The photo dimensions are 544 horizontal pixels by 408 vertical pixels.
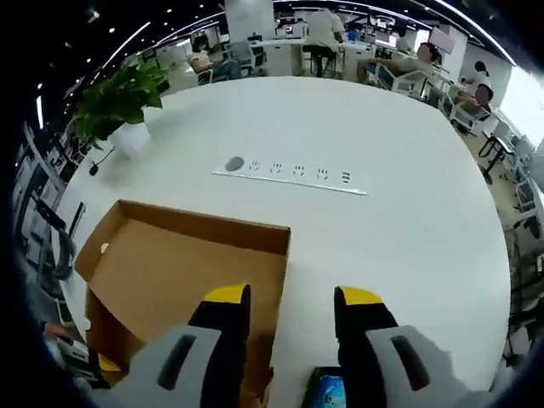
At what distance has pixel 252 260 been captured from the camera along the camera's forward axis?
0.652ft

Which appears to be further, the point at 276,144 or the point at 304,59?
the point at 304,59

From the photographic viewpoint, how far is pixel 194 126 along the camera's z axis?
0.45 metres

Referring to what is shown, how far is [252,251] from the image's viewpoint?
0.21m

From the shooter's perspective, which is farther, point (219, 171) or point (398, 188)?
point (219, 171)

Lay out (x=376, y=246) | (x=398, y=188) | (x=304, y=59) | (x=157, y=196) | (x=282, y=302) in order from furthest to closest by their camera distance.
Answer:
(x=304, y=59) > (x=157, y=196) > (x=398, y=188) > (x=376, y=246) > (x=282, y=302)

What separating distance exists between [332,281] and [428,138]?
490mm

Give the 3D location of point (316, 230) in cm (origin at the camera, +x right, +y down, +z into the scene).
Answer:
(4.4, 3.3, 25.2)

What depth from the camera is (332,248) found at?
9.28 inches

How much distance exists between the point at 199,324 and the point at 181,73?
15.451 feet

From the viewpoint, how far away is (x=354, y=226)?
0.25m

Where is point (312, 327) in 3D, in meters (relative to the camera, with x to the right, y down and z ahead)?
(0.032, 0.146, 0.181)

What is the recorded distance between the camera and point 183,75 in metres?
2.66

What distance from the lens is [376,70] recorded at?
1483 mm

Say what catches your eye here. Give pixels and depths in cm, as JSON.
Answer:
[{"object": "white table", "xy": [408, 212], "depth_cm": 25.3}]

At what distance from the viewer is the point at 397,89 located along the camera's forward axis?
1456mm

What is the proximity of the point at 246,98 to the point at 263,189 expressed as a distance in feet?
1.37

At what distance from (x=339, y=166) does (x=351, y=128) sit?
14.3 cm
